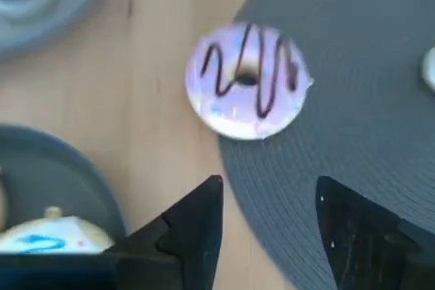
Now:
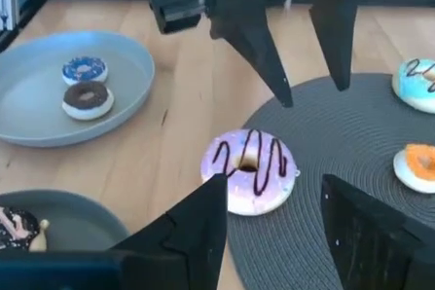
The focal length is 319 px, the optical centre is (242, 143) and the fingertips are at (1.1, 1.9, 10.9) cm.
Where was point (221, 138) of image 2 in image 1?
[209, 39]
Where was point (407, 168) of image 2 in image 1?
out of view
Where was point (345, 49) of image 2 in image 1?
out of view
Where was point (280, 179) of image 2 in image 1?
[290, 95]
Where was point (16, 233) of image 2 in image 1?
out of view
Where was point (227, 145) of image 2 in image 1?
[218, 50]
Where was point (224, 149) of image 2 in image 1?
[214, 56]
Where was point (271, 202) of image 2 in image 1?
[278, 124]
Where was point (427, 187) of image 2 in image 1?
out of view
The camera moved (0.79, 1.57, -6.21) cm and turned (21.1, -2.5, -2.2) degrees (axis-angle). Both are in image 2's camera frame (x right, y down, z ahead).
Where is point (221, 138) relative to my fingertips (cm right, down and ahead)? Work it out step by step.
In image 1: (209, 39)
Lens distortion: small
Without the rotation = (209, 39) rotated by (-21.1, 2.5, 2.2) degrees = (226, 159)
Disparity in y = 159 - 138 = 21 px
Pixels from centre = 159 - 143 = 16 px
Depth = (focal length × move down - pixels from centre × move ahead) / disparity = (319 × 1.57 - 16 × (-6.21)) / 21 = (500.83 - (-99.36)) / 21 = 600.19 / 21 = 28.6 cm
Right of the camera = (x - centre x) × depth / focal length = (221 - 242) × 28.6 / 319 = -1.9 cm
Down from the camera = (y - centre y) × depth / focal length = (138 - 143) × 28.6 / 319 = -0.4 cm
Offset = (right, down, depth) - fingertips = (-1.9, -0.4, 28.6) - (1.1, 1.9, 10.9) = (-3.0, -2.3, 17.7) cm
Between the fingers? no
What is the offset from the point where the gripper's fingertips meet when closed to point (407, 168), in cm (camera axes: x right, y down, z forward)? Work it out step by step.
In image 1: out of view, so can't triangulate
Estimated depth ≈ 28.7 cm
Right of the camera ≈ 15.0 cm
Down from the camera ≈ 2.3 cm
Offset = (right, down, depth) - fingertips = (15.0, 2.3, 28.7) - (1.1, 1.9, 10.9) = (13.9, 0.4, 17.8) cm
Between the fingers? no
